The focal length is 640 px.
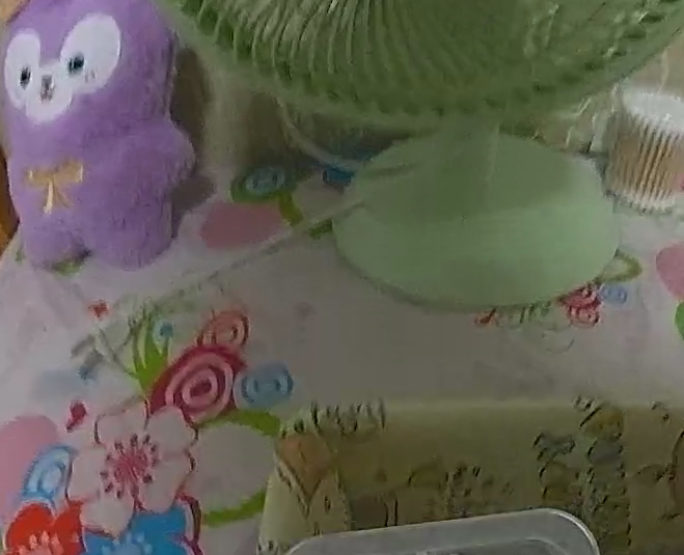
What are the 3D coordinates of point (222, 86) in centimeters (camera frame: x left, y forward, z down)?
(8.9, 45.2, -14.4)

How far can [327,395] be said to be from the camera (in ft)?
0.996

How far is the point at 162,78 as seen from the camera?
376mm

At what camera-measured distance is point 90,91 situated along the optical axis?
13.95 inches

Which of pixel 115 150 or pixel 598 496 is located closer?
pixel 598 496

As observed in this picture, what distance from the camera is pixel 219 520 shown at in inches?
10.20

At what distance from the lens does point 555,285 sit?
340 mm

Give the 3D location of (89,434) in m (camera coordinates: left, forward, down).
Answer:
(0.132, 0.307, 0.072)

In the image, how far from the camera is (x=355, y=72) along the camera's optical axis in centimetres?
23.8

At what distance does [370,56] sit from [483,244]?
15.7 centimetres

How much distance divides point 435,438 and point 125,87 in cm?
29.5

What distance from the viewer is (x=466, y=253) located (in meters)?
0.351

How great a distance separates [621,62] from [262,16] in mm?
135

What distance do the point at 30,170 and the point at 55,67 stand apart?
0.067 metres

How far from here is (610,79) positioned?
237 millimetres

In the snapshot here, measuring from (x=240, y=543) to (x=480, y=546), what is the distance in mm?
164

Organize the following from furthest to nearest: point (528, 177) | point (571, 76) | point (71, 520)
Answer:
point (528, 177), point (71, 520), point (571, 76)

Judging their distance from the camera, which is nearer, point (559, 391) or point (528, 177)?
point (559, 391)

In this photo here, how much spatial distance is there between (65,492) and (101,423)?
0.136 ft

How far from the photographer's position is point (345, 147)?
0.470 m

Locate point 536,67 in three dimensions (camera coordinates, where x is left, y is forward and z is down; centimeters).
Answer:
(-6.6, 22.2, -8.1)

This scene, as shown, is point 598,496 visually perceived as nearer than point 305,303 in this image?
Yes

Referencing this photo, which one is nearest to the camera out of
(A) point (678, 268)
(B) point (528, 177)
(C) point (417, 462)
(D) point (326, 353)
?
(C) point (417, 462)
